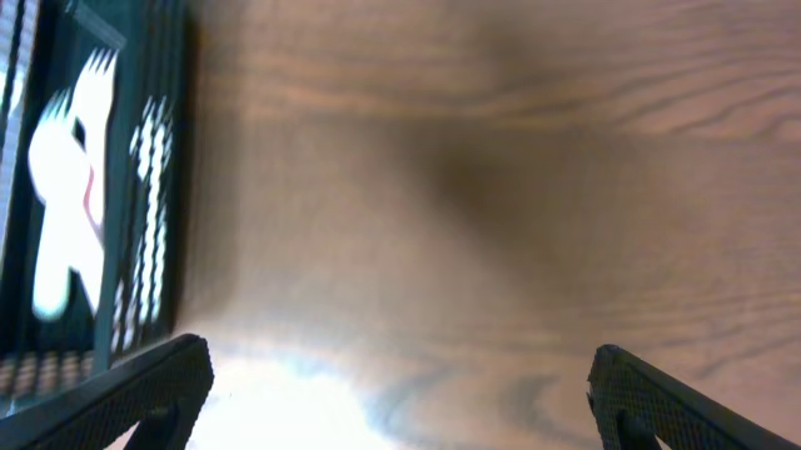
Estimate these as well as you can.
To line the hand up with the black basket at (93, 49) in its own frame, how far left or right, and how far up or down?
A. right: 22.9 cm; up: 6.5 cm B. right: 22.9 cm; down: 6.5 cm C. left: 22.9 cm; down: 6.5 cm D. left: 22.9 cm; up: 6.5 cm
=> D
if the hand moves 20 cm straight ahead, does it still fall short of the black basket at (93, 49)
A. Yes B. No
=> A
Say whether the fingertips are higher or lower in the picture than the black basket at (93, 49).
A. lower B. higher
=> A
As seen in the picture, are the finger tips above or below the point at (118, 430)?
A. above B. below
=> A
